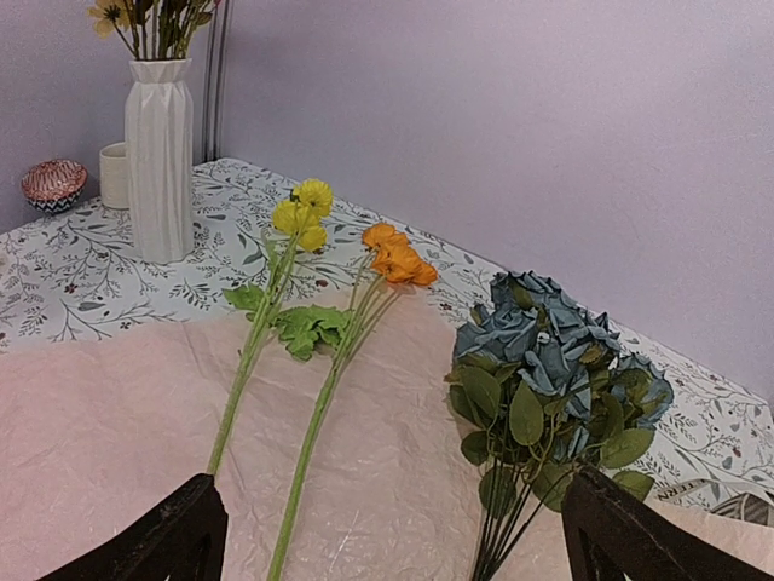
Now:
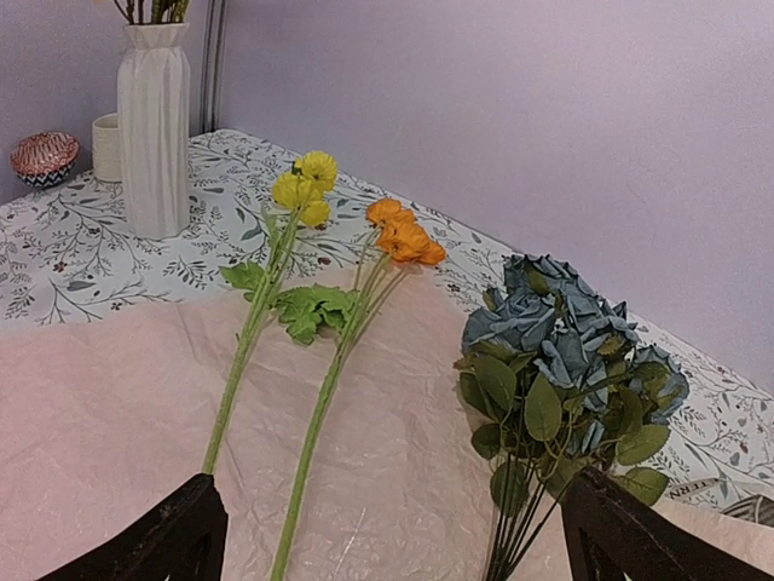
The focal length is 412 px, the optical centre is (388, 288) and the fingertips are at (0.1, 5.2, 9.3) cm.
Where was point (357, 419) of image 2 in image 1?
[351, 428]
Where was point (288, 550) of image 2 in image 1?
[286, 547]
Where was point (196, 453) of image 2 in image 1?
[201, 459]
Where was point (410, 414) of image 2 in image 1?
[402, 424]
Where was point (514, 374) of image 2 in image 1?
[499, 384]
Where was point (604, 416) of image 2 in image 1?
[589, 423]
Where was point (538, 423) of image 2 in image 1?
[522, 428]
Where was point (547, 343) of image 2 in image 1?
[529, 353]
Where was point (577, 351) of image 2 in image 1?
[558, 360]
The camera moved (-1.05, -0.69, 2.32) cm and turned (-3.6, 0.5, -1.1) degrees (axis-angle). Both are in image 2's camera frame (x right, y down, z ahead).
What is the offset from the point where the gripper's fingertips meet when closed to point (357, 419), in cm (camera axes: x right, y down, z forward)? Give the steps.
Same point in image 1: (351, 428)
Lens distortion: too large to triangulate
Depth ≈ 30.1 cm
Right of the camera ≈ -2.4 cm
Down from the camera ≈ 9.9 cm
Offset = (right, down, depth) - fingertips = (-2.4, 9.9, 30.1) - (0.1, 5.2, 9.3) = (-2.5, 4.7, 20.8) cm
Between the fingers? no
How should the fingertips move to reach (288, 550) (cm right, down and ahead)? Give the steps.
Same point in image 1: (286, 547)
Lens distortion: large, but it mostly cancels out here
Without the rotation = (286, 547) rotated by (3.6, -0.5, 1.1) degrees = (281, 511)
Shift in y = 511 - 550 = -39 px
Pixels from centre = 511 - 288 = 223 px
Depth = (focal length · move down - pixels from centre · move ahead) / shift = (412 · (-0.69) - 223 · 2.32) / (-39) = (-284.28 - 517.36) / (-39) = -801.64 / (-39) = 20.6 cm
Right of the camera ≈ -5.9 cm
Down from the camera ≈ 15.5 cm
Offset = (right, down, depth) - fingertips = (-5.9, 15.5, 20.6) - (0.1, 5.2, 9.3) = (-6.0, 10.3, 11.3) cm
Between the fingers? no
